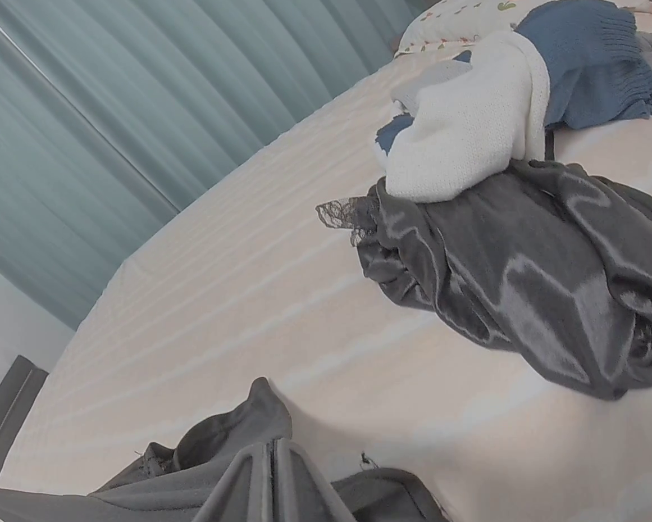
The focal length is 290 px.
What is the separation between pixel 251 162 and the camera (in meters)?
0.982

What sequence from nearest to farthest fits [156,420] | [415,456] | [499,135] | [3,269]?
[415,456] < [499,135] < [156,420] < [3,269]

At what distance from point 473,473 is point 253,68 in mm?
1486

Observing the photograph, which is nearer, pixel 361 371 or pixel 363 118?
pixel 361 371

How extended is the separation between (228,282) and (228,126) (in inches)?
45.87

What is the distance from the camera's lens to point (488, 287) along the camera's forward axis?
15.8 cm

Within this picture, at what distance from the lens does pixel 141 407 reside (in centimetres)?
29.4

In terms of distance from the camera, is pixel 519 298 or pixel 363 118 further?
pixel 363 118

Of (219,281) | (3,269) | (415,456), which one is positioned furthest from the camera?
(3,269)

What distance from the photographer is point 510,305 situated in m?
0.147

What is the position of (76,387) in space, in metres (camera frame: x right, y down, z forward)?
(-0.564, 0.284, 0.471)

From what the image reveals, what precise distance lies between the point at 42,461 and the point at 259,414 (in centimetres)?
59.8

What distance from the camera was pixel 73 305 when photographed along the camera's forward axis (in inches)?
68.57

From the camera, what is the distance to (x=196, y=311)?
397mm

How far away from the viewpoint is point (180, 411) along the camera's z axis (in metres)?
0.254

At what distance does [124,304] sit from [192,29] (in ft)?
3.958

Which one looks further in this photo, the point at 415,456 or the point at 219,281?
the point at 219,281

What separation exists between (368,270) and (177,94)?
4.649 feet

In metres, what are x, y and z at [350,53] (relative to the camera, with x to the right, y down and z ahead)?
(0.148, -0.945, 1.215)

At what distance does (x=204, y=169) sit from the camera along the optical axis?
4.550ft

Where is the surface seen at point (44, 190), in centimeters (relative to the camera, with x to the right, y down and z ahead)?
(-165.3, -49.2, 122.9)

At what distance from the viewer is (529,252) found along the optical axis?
0.146 meters

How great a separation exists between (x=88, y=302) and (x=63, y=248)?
51.7 centimetres
